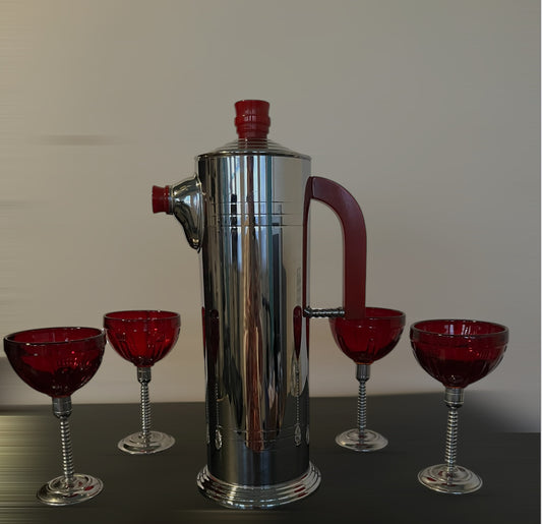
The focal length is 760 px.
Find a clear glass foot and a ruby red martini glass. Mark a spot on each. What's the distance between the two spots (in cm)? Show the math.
Clear glass foot: pixel (69, 489), depth ≈ 59.4 cm
Ruby red martini glass: pixel (59, 381), depth ≈ 59.0 cm
Gap in the image plane ≈ 8.6 cm
Depth gap = 59.4 - 59.0 = 0.4 cm
Total distance = √(gap in the image plane² + depth gap²) = √(8.6² + 0.4²) = 8.6 cm
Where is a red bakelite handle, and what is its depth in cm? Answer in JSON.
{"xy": [349, 239], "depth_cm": 61.4}
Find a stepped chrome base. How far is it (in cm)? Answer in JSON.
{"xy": [258, 492], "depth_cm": 58.4}
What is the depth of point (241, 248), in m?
0.572
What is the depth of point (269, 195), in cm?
56.8
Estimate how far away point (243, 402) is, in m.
0.587
